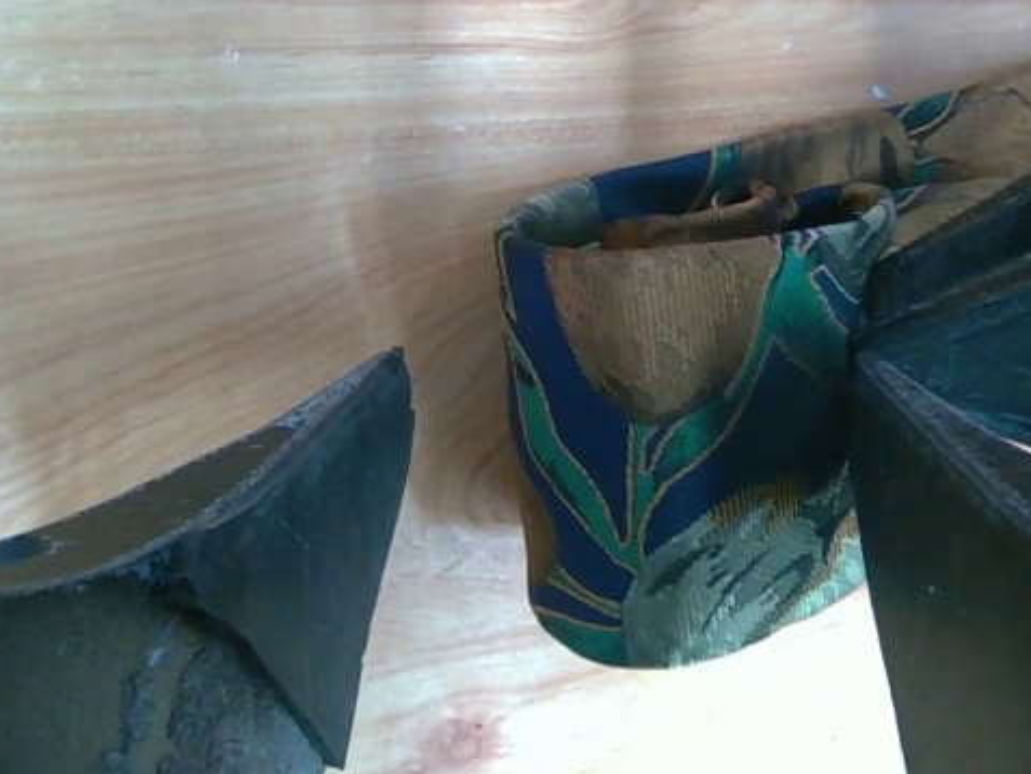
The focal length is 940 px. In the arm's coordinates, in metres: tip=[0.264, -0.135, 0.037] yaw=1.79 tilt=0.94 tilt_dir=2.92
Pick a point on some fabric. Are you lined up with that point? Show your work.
Fabric: pixel (686, 262)
Where the gripper would land if it went straight down: (628, 374)
Gap right in the image ≈ -0.006 m (as if seen from straight overhead; perspective puts the point's pixel right of the landing spot)
Gap up in the image ≈ 0.020 m
Image right, in the arm's axes = (cos(yaw), sin(yaw)) = (cos(1.79), sin(1.79)) = (-0.217, 0.976)
Image up, in the arm's axes = (-sin(yaw), cos(yaw)) = (-0.976, -0.217)
Move = gap right × image right + gap up × image up = -0.006 × (-0.217, 0.976) + 0.020 × (-0.976, -0.217) = (-0.018, -0.010) m
New position = tip + move = (0.264, -0.135) + (-0.018, -0.010) = (0.246, -0.145) m
Distance to move = √((-0.018)² + (-0.010)²) = 0.021 m
Lined up (within 0.02 m)? 0.021 ≥ 0.02, so no
